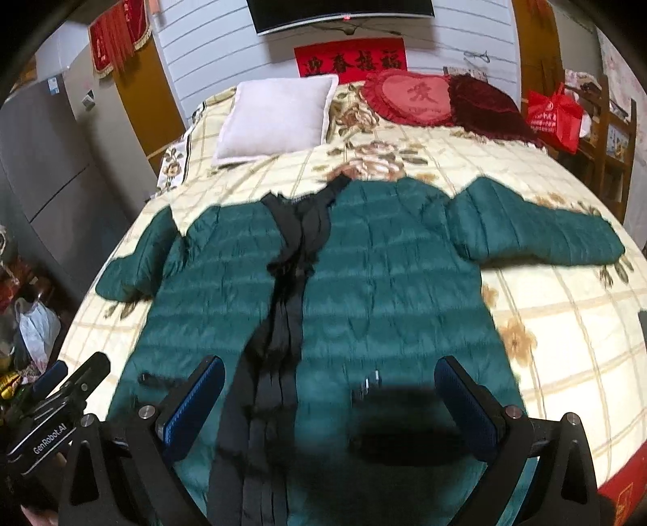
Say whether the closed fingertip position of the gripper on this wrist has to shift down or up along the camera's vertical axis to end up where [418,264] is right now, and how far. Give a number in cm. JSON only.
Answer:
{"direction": "up", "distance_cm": 6.2}

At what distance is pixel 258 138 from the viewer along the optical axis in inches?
27.70

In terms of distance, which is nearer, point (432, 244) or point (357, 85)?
point (432, 244)

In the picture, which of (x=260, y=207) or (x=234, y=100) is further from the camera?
(x=234, y=100)

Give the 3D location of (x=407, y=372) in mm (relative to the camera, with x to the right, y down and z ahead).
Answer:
(70, 73, 197)

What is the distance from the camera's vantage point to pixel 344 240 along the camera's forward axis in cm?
33.0

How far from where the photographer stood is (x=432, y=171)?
47.2 centimetres

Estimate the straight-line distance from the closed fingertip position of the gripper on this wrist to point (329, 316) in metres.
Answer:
0.12

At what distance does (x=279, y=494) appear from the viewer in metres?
0.14

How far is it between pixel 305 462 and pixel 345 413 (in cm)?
5.2

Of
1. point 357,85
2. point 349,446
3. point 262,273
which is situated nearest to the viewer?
point 349,446

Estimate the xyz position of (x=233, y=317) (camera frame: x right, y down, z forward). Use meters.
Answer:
(-0.107, 0.035, 0.274)

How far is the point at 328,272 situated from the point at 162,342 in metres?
0.23

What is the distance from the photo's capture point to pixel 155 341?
273 mm

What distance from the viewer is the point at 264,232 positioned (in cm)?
38.1

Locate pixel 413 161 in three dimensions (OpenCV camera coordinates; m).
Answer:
(0.210, -0.301, 0.519)

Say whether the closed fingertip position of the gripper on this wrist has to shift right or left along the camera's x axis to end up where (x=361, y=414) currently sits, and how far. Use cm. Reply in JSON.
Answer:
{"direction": "right", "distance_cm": 2.8}

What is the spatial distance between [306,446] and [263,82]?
42.35 inches

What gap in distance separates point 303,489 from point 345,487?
0.03 meters

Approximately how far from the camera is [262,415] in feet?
0.64

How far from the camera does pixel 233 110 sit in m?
0.71

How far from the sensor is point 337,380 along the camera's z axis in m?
0.20

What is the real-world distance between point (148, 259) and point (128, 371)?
176mm

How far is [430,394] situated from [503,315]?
0.468ft

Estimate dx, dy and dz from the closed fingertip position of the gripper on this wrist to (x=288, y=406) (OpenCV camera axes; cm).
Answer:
(-3.3, 6.6, 6.6)

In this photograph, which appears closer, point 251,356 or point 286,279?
point 251,356

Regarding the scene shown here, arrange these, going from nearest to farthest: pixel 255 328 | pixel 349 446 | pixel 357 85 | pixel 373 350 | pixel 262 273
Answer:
pixel 349 446
pixel 373 350
pixel 255 328
pixel 262 273
pixel 357 85
